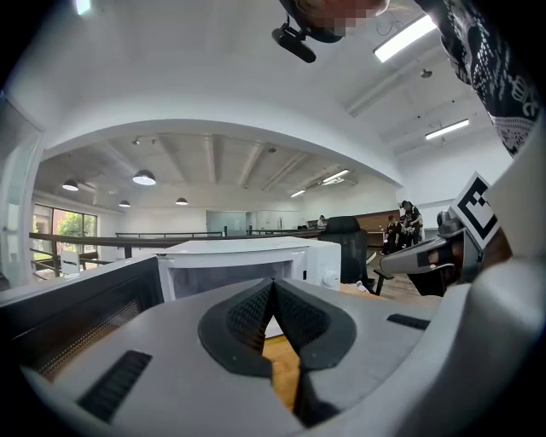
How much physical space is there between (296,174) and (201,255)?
5.075 meters

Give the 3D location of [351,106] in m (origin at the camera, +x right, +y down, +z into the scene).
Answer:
(1.728, -2.410, 2.031)

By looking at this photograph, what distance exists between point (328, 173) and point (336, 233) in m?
3.947

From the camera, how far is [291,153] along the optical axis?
12.524 feet

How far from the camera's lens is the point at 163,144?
8.161 ft

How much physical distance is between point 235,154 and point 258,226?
2.852 m

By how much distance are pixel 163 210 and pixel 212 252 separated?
18.231 feet

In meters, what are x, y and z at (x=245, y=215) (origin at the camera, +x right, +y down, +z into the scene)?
(-1.117, -0.020, 5.245)

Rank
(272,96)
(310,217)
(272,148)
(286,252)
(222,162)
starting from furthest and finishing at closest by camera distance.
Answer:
1. (310,217)
2. (222,162)
3. (272,148)
4. (272,96)
5. (286,252)

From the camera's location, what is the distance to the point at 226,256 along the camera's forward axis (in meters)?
0.242

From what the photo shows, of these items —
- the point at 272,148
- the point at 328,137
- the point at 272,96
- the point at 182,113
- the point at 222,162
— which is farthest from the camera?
the point at 222,162

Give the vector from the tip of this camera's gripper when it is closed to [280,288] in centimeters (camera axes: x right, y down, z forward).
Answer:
(-0.2, 0.4, -1.7)

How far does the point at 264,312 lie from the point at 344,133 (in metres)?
2.791

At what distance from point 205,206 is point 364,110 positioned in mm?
5769

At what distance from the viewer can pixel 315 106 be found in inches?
68.55

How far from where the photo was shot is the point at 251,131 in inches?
50.47

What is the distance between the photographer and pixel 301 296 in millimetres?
75

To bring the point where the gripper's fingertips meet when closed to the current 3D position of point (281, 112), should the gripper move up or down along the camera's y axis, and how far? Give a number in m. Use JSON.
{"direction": "up", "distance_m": 1.431}

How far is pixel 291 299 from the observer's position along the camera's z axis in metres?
0.081

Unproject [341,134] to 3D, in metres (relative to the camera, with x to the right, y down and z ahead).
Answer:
(1.242, -1.462, 1.907)

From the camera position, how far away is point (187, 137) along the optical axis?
105.23 inches

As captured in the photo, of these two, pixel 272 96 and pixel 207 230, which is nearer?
pixel 272 96

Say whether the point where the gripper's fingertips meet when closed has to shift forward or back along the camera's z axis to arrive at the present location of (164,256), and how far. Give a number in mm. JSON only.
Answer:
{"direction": "forward", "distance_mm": 89}

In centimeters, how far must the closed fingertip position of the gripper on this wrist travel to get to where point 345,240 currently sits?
125.3

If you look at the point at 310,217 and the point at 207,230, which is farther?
the point at 310,217

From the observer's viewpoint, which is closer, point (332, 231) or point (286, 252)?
point (286, 252)

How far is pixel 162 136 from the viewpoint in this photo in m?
2.312
